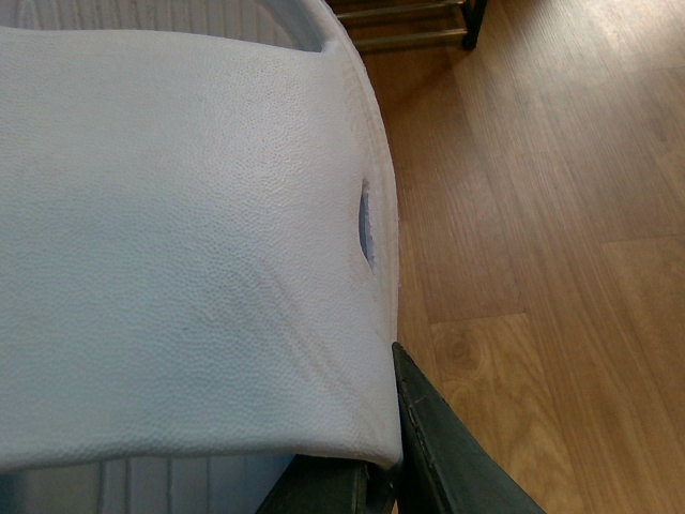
Input: Find the distance between the spot at pixel (458, 311) and the camera.
Output: 51 cm.
Input: What's the 3D distance the spot at pixel (458, 311) to the spot at pixel (317, 150)?
Output: 47 cm.
Input: What's the range from the camera to the spot at pixel (264, 228)?
Output: 6 cm.
Input: The spot at pixel (16, 150) and the spot at pixel (664, 331): which is further from the camera?
Output: The spot at pixel (664, 331).
Input: Checking: how far is the spot at pixel (341, 217) from my camera right now?
Output: 7 cm.
